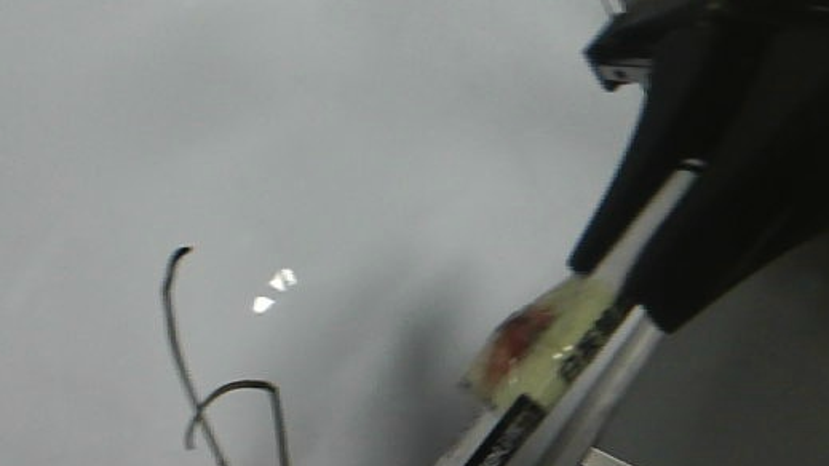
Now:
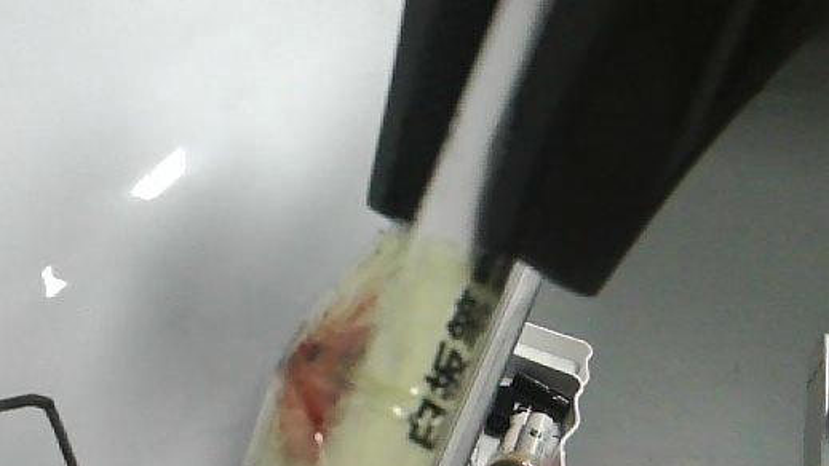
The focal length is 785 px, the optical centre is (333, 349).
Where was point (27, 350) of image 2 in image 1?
[269, 351]
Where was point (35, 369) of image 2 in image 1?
[272, 364]
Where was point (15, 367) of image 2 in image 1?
[261, 360]
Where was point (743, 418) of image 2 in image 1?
out of view
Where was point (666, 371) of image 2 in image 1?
out of view
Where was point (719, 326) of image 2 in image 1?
out of view
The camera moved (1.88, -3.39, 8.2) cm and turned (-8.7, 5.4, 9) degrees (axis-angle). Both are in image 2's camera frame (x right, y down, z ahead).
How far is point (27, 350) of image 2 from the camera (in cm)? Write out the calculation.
In image 1: (269, 351)
Lens distortion: small
Without the rotation = (269, 351) rotated by (8.7, -5.4, -9) degrees = (184, 247)
Disparity in x = 184 - 27 = 157 px
Pixels from centre = 184 - 333 = -149 px
Depth = (focal length · move right - pixels from centre · move ahead) / disparity = (785 · 1.88 - (-149) · 8.2) / 157 = (1475.8 - (-1221.8)) / 157 = 2697.6 / 157 = 17.2 cm
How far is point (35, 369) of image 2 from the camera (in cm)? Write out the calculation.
In image 1: (272, 364)
Lens distortion: small
Without the rotation = (272, 364) rotated by (8.7, -5.4, -9) degrees = (190, 260)
Disparity in x = 190 - 35 = 155 px
Pixels from centre = 190 - 333 = -143 px
Depth = (focal length · move right - pixels from centre · move ahead) / disparity = (785 · 1.88 - (-143) · 8.2) / 155 = (1475.8 - (-1172.6)) / 155 = 2648.4 / 155 = 17.1 cm
